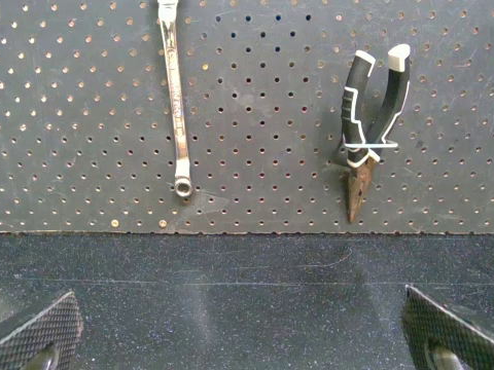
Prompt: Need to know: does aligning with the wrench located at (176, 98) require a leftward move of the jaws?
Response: yes

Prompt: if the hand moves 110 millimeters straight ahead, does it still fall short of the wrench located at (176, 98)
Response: yes

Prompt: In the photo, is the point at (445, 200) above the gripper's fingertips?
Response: yes

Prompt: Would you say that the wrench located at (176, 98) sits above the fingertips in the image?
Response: yes

